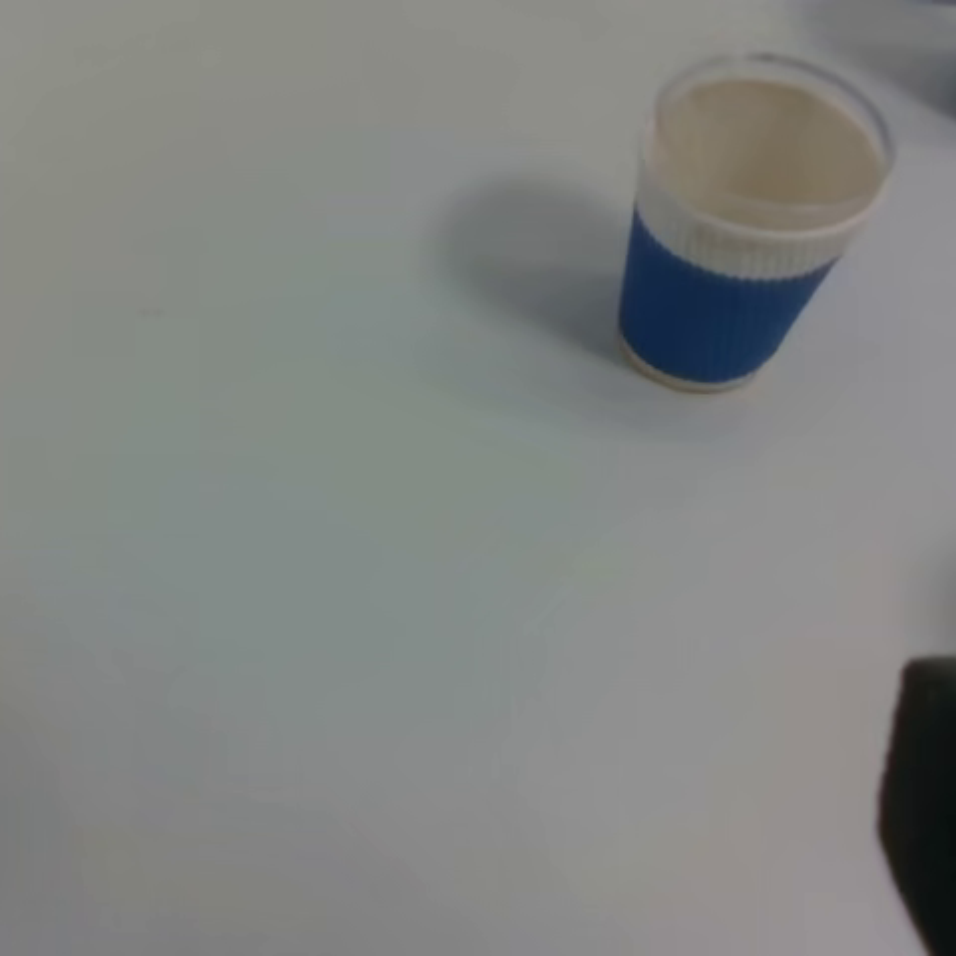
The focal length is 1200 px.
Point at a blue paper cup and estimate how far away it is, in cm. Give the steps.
Position in the image: (745, 239)
Edges: (709, 389), (792, 59)
Size in pixels = sqrt((792 - 709)^2 + (389 - 59)^2) = 340 px
True size: about 10.7 cm
Distance from the camera = focal length * true size / size in pixels = 1200 * 10.7 / 340 = 37.8 cm
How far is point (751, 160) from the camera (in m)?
0.39
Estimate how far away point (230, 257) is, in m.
0.47
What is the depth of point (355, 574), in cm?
38.6
